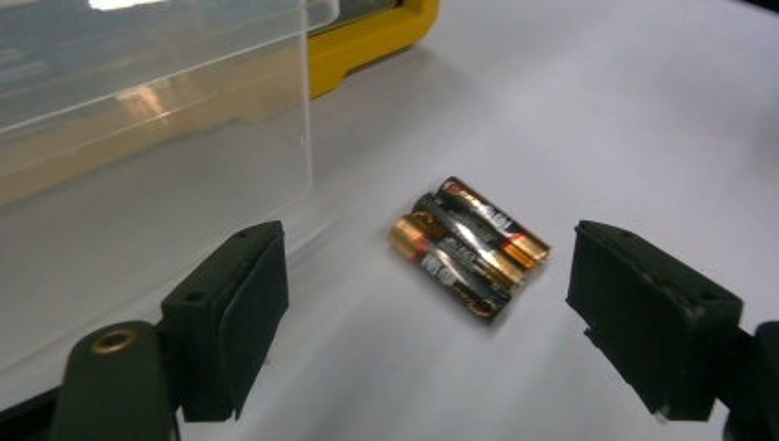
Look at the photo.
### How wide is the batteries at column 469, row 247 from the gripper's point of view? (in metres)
About 0.050 m

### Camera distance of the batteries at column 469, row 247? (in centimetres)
About 15.0 cm

